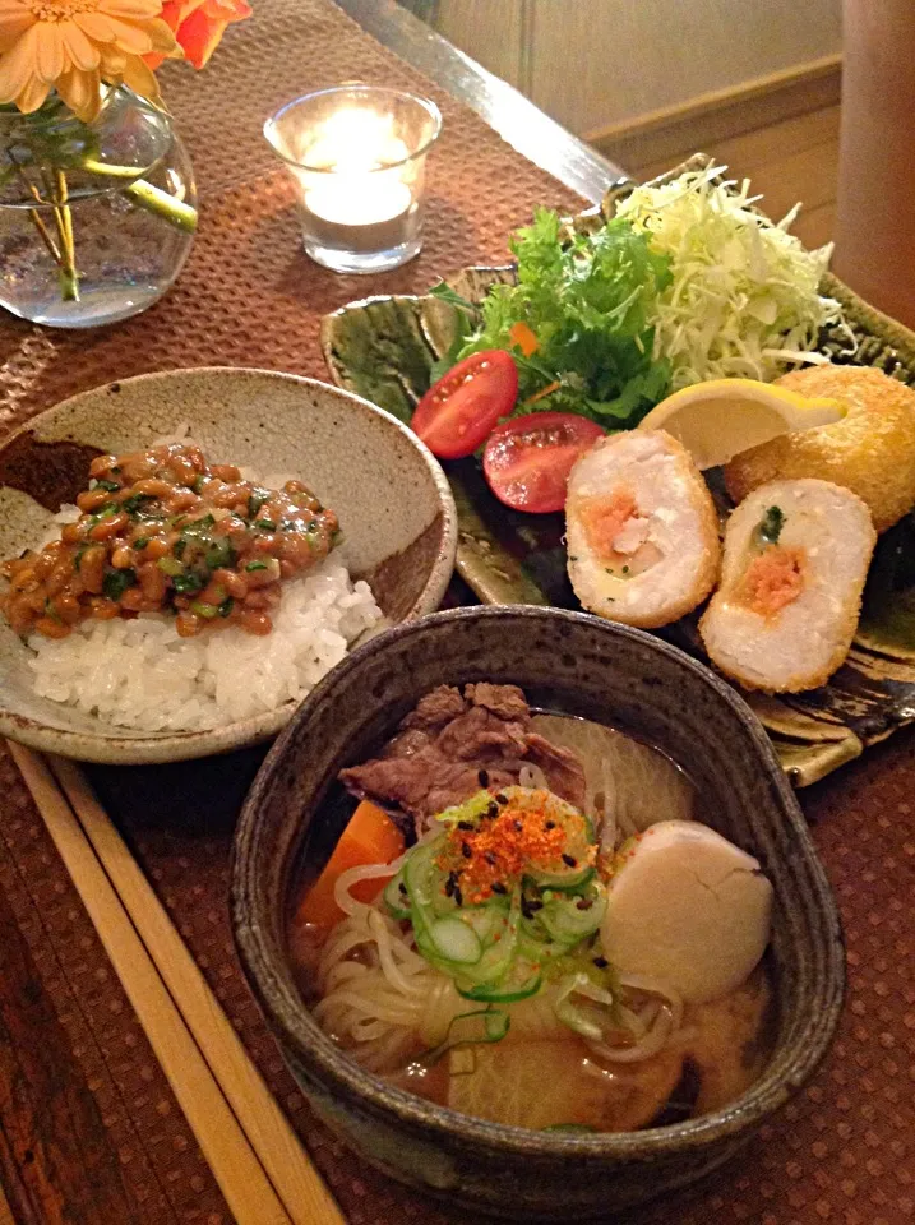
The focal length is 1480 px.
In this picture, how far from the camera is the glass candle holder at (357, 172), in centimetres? around 44.8 cm
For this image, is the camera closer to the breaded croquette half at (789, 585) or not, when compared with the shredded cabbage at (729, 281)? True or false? true
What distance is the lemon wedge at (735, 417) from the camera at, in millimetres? around 388 mm
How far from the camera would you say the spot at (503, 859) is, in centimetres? around 27.5 cm
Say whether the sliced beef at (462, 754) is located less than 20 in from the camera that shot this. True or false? true
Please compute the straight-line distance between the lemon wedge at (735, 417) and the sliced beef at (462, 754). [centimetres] around 13.8 cm
